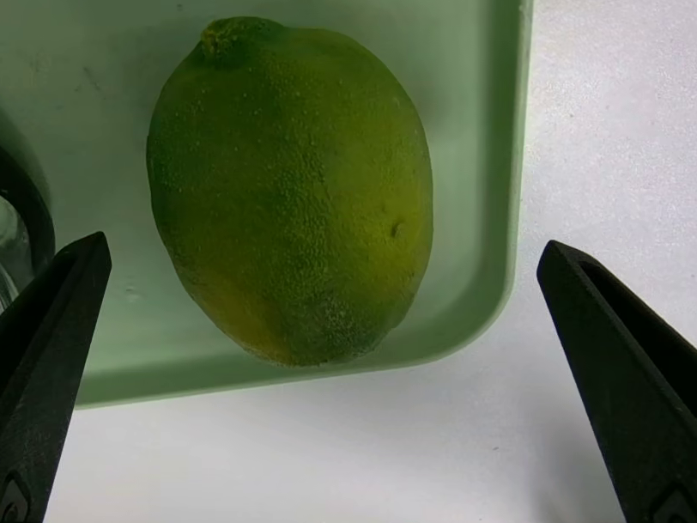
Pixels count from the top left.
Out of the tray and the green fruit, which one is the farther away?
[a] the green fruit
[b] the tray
b
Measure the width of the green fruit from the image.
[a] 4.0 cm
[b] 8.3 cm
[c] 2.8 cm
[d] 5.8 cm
d
